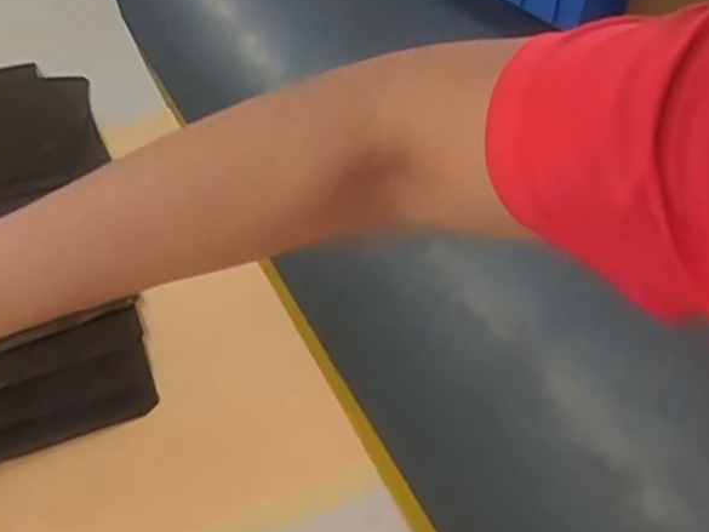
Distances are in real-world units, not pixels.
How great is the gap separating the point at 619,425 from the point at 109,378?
3.656 feet

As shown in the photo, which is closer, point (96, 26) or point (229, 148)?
point (229, 148)

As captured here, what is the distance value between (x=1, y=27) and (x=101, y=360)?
433 mm

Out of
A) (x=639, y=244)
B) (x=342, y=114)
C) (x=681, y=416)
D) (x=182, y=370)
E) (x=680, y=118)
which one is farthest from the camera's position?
(x=681, y=416)

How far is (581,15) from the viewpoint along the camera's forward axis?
2.49 metres

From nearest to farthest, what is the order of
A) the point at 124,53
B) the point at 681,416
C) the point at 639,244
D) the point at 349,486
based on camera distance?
1. the point at 639,244
2. the point at 349,486
3. the point at 124,53
4. the point at 681,416

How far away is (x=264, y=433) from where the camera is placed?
0.41 meters

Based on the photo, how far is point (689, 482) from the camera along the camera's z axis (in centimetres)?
128.9

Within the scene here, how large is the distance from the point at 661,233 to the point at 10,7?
0.69 metres

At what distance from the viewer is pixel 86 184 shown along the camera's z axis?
31.7cm

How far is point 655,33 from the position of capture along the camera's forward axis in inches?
9.64

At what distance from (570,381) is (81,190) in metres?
1.15

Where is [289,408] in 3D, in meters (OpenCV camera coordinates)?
(-0.039, 0.084, 0.423)

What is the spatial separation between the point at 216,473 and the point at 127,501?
4.8 centimetres

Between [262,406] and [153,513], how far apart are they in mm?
83

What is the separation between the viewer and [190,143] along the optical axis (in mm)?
324

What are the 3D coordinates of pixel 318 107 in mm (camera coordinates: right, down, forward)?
(-16, -71, 320)

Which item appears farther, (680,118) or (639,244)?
(639,244)

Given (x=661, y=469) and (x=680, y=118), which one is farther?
(x=661, y=469)

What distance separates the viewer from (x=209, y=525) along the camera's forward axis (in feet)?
1.23

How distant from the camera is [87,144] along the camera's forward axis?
23.05 inches

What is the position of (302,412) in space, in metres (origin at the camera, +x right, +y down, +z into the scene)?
(-0.031, 0.086, 0.421)

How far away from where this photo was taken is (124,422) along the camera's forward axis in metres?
0.41
